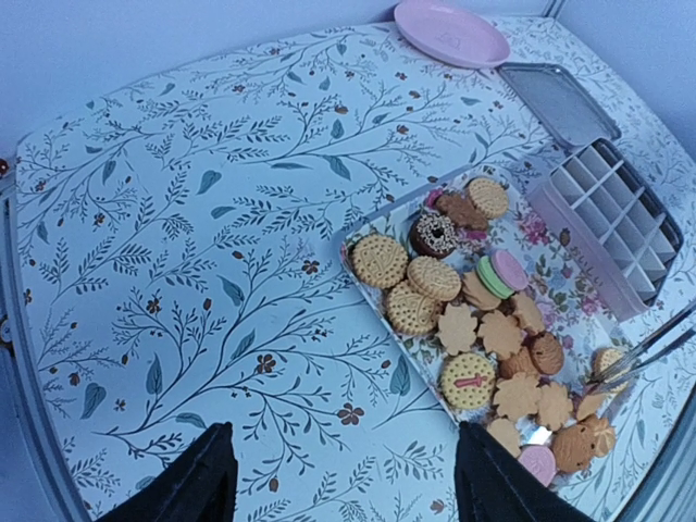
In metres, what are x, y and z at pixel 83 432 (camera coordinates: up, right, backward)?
(-0.141, -0.209, -0.222)

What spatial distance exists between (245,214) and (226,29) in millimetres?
283

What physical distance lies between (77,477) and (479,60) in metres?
0.700

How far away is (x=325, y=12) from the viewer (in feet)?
1.537

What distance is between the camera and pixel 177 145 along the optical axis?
0.353 m

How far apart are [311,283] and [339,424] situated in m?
0.117

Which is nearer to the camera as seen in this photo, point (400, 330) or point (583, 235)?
point (400, 330)

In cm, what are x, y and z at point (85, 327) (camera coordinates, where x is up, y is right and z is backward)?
(-6.1, -22.1, -25.9)

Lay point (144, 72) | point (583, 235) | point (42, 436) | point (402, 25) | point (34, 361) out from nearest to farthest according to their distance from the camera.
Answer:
point (42, 436), point (34, 361), point (583, 235), point (144, 72), point (402, 25)

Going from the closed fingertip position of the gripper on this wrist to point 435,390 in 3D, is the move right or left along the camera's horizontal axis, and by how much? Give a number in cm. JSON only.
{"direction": "right", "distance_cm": 7.0}

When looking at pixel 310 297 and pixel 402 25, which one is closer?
pixel 310 297

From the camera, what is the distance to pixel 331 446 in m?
0.252

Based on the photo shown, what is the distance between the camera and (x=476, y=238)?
348 millimetres

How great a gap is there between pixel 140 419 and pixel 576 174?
1.634ft

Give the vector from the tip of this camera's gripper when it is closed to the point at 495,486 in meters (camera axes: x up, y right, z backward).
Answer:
(0.003, 0.032, 0.029)

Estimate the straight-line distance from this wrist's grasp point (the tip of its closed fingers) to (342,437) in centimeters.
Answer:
18.2

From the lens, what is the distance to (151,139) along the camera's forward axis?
353mm

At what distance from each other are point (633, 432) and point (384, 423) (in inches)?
11.02

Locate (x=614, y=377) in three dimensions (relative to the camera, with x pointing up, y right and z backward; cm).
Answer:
(-11.4, 25.2, -27.1)

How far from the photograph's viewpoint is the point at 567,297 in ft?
1.094

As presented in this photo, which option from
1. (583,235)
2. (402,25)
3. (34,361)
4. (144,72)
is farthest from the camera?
(402,25)

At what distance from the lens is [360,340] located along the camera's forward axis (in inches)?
11.48

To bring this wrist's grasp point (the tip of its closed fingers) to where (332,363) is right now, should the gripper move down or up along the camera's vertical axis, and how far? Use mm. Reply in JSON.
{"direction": "down", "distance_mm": 32}

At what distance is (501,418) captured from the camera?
26.5 centimetres

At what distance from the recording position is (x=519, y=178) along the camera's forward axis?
15.74 inches

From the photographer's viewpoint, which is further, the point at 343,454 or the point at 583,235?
the point at 583,235

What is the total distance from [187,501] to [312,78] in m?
0.454
